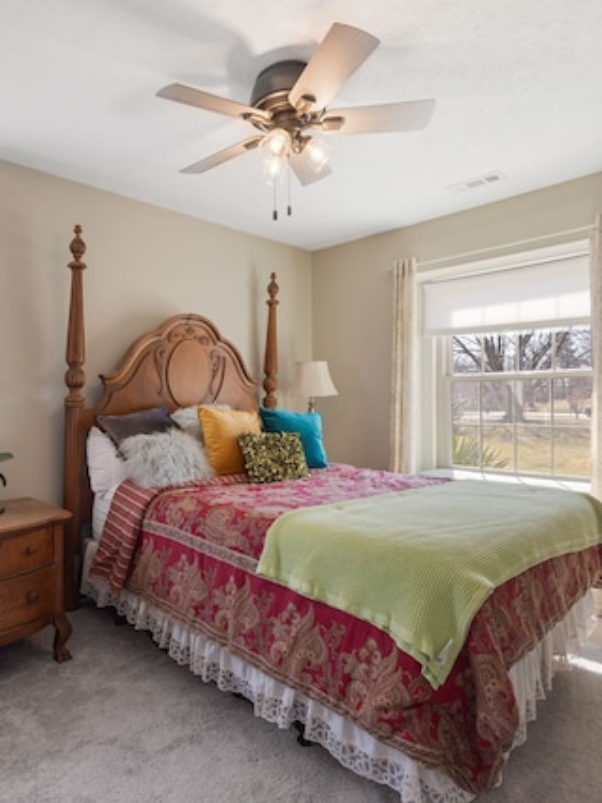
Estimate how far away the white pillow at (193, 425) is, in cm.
326.2
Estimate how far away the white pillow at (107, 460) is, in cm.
289.5
